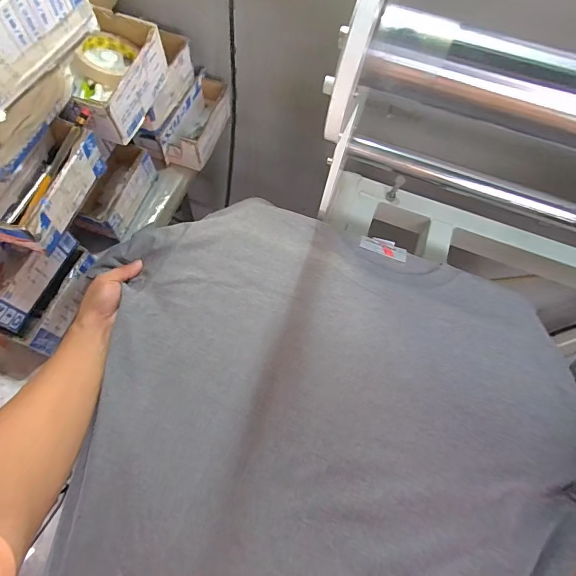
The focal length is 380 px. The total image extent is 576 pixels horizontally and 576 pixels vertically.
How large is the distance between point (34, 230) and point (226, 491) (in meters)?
0.347

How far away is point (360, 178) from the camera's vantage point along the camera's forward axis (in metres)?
0.732

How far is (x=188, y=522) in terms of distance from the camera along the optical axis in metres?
0.392

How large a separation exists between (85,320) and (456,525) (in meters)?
0.469

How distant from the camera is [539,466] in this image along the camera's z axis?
0.452 m

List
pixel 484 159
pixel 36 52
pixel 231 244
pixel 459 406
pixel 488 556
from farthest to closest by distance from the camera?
pixel 484 159 > pixel 231 244 > pixel 459 406 > pixel 488 556 > pixel 36 52

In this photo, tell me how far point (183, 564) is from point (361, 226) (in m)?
0.535

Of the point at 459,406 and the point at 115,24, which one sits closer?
the point at 459,406

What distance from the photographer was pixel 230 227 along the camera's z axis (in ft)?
1.725

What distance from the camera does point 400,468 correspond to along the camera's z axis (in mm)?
428

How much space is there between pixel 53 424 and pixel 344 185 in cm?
57.7

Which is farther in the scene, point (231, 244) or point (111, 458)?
point (231, 244)

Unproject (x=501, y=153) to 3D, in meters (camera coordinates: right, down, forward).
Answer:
(0.408, -0.261, 0.751)

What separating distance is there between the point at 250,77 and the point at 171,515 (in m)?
0.703

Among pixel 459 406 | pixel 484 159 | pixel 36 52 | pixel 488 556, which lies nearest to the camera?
pixel 36 52

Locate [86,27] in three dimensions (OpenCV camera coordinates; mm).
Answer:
(-201, -260, 354)

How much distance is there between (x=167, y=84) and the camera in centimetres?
59.2

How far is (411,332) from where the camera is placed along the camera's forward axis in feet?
1.601

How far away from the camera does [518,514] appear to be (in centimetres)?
42.6

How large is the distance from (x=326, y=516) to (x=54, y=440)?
28.0 cm

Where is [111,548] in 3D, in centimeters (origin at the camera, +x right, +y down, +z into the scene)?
(-17.5, 25.4, 37.8)

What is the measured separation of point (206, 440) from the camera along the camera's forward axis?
422 millimetres

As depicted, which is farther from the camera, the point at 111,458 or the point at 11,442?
the point at 111,458
